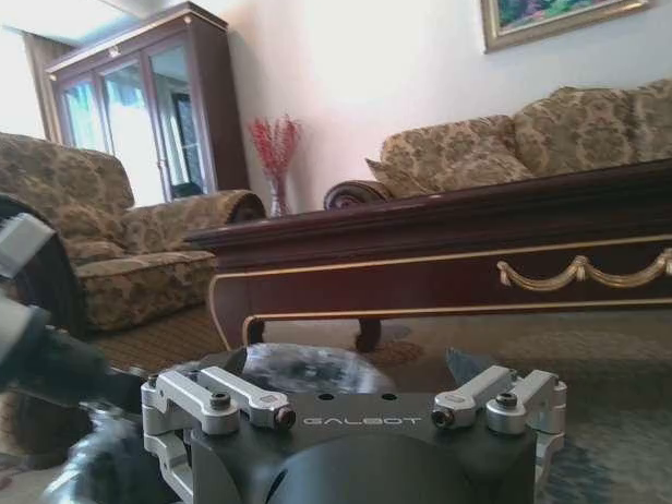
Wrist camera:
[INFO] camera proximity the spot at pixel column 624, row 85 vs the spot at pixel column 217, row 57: spot at pixel column 624, row 85
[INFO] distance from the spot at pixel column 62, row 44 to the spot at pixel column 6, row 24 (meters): 0.4
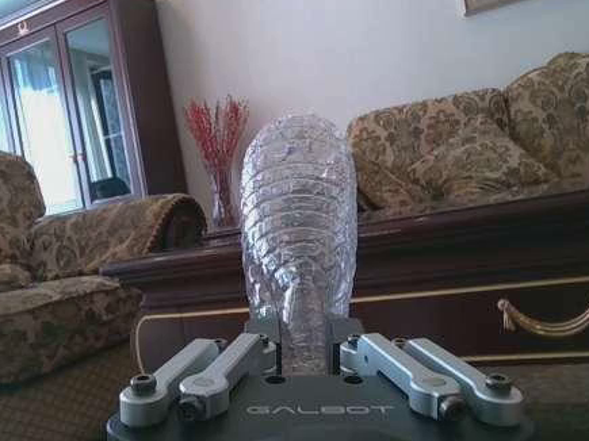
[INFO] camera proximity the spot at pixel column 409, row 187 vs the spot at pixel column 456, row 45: spot at pixel column 409, row 187
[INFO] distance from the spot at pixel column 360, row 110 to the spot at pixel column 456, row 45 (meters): 0.6
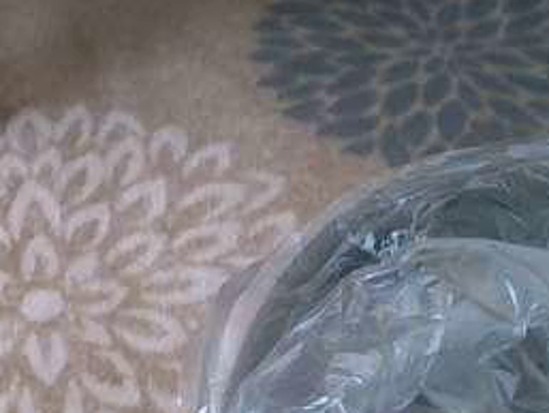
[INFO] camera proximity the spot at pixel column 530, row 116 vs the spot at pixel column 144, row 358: spot at pixel column 144, row 358
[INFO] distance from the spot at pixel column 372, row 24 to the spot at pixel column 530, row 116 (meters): 0.2
